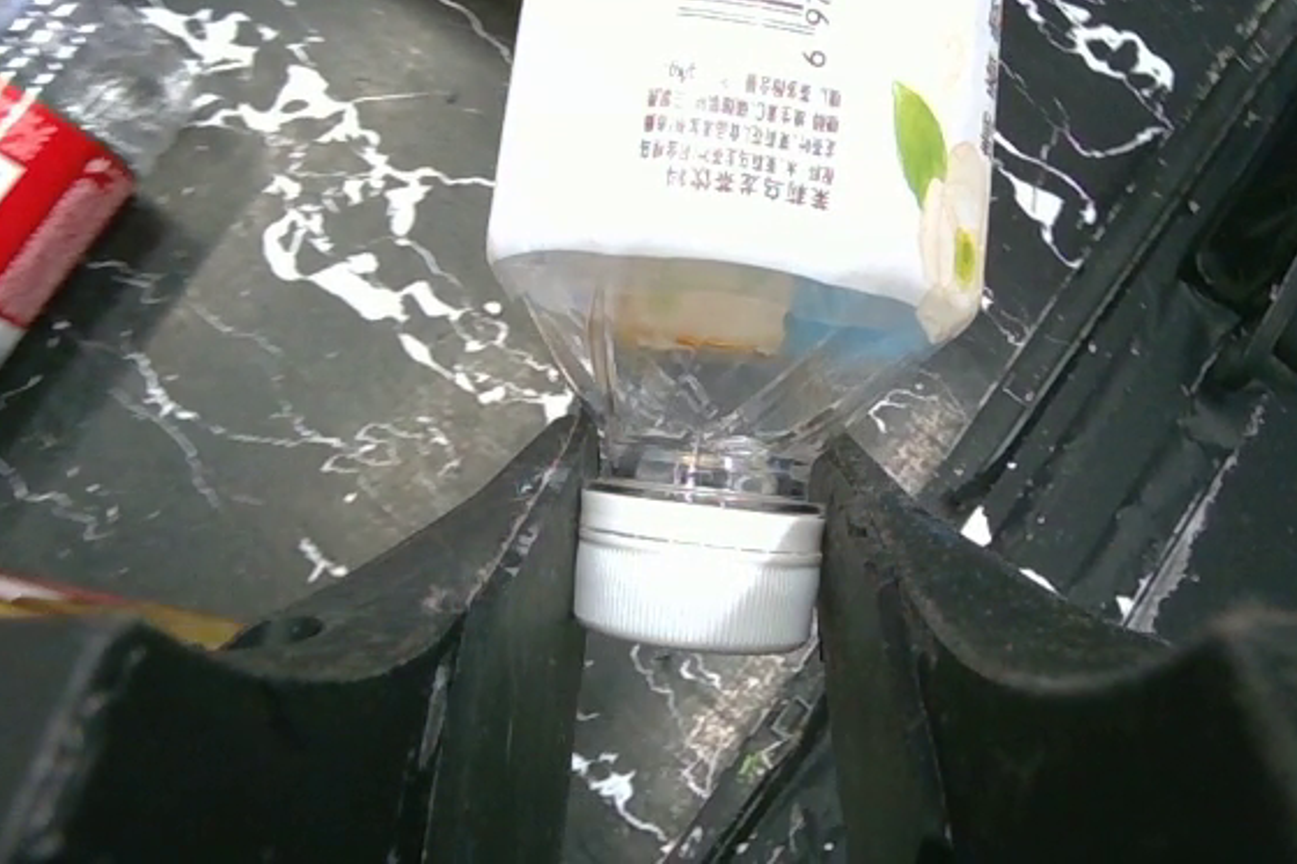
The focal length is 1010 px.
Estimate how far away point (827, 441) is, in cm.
11.7
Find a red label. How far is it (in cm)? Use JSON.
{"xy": [15, 260], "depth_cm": 25.8}
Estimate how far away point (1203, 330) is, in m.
0.36
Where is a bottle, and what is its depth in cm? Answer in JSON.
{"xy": [744, 170], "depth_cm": 9.3}
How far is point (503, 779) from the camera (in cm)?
8.5
